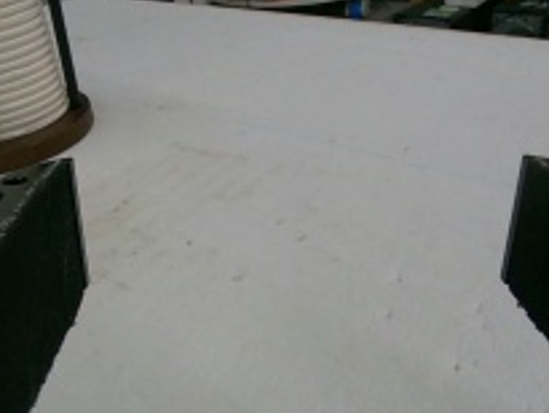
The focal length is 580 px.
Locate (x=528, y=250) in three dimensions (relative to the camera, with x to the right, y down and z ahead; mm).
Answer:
(43, 8, 99)

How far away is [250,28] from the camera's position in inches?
19.51

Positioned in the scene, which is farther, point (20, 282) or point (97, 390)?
point (97, 390)

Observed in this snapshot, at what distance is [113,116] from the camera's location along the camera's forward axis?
13.73 inches

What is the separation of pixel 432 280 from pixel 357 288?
0.084ft

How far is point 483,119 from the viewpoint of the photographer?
12.04 inches

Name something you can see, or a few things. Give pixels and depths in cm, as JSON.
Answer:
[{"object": "white tabletop", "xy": [325, 146], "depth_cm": 29.4}]

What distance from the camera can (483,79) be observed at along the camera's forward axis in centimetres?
35.4

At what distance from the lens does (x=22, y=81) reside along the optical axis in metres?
0.299

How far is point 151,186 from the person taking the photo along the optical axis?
271mm

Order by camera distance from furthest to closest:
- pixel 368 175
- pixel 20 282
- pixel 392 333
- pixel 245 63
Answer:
pixel 245 63 > pixel 368 175 > pixel 392 333 > pixel 20 282

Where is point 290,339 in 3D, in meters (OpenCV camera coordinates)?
(0.005, 0.041, 0.181)

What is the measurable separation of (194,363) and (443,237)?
4.14 inches

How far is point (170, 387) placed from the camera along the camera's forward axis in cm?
16.8

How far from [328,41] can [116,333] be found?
317 millimetres

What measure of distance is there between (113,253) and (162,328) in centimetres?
5.1

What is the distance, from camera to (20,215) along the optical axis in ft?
0.273

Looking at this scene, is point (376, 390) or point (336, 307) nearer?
point (376, 390)
